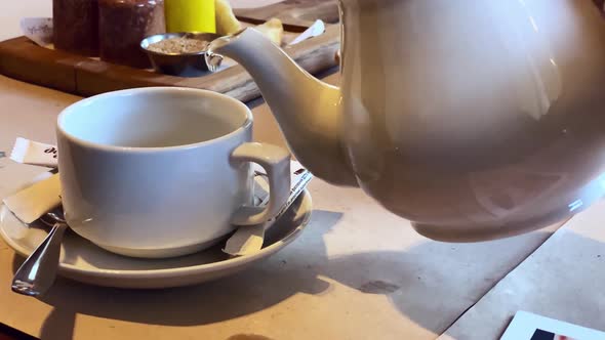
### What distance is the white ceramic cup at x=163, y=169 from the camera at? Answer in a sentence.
Seen from the camera, the white ceramic cup at x=163, y=169 lies at a depth of 21.3 in.

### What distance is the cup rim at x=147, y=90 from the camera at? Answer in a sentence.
Seen from the camera, the cup rim at x=147, y=90 lies at a depth of 24.0 in.

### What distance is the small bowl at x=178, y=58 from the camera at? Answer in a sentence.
Seen from the camera, the small bowl at x=178, y=58 lies at a depth of 32.4 in.

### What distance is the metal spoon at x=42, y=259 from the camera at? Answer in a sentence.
Seen from the camera, the metal spoon at x=42, y=259 lies at a depth of 21.5 in.

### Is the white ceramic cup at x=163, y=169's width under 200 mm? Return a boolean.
True

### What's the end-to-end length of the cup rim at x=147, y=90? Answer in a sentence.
The physical length of the cup rim at x=147, y=90 comes to roughly 3.7 in.

